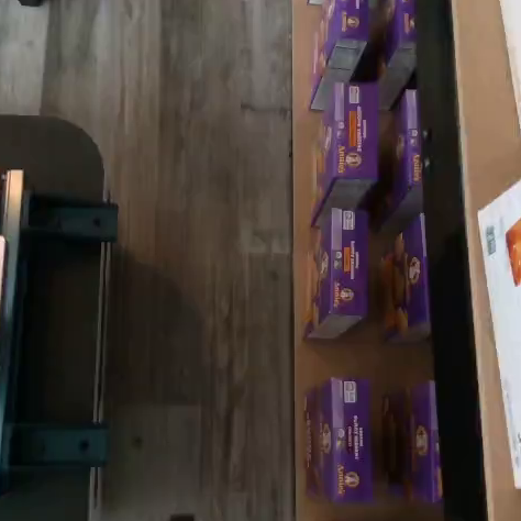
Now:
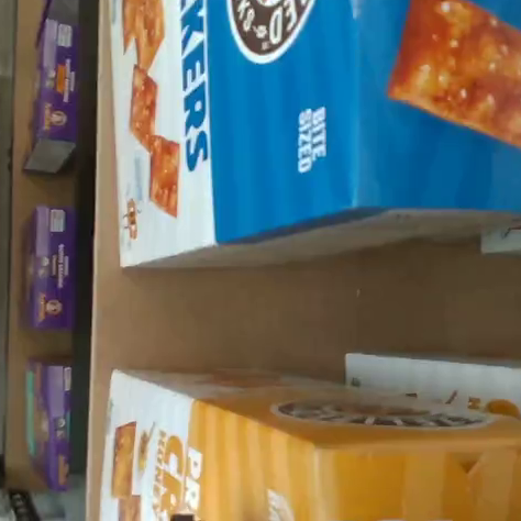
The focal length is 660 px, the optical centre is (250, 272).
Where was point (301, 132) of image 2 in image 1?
out of view
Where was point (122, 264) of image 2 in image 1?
[518, 485]
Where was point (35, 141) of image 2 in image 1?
[324, 316]
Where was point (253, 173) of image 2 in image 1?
out of view
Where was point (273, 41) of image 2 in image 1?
out of view
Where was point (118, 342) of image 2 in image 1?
out of view
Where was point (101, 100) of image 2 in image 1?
[478, 321]
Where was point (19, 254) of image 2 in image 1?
[303, 419]
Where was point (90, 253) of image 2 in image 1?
[473, 467]
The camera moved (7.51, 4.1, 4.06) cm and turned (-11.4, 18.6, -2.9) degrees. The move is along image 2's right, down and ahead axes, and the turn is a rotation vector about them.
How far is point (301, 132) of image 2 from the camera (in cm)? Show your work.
Match in image 1: out of view, so can't triangulate
Depth ≈ 14.7 cm
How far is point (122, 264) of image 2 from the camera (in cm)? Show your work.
Match in image 1: (518, 485)
Lens distortion: small
With the camera's turn undone = (518, 485) rotated by (11.4, -18.6, 2.9) degrees = (277, 343)
Parallax in x = 277 - 122 = 155 px
Pixels from centre = 277 - 250 = 27 px
Depth = (focal length × move right - pixels from centre × move ahead) / parallax = (660 × 7.51 - 27 × 4.06) / 155 = (4956.6 - 109.62) / 155 = 4846.98 / 155 = 31.3 cm
